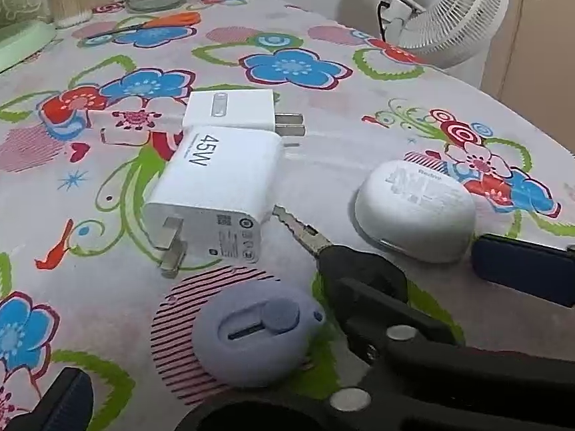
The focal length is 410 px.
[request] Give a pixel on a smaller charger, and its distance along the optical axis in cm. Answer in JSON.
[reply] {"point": [234, 111], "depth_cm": 19.4}
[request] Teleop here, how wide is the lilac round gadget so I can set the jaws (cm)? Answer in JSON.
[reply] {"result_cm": 4.4}
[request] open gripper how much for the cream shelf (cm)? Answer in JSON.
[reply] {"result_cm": null}
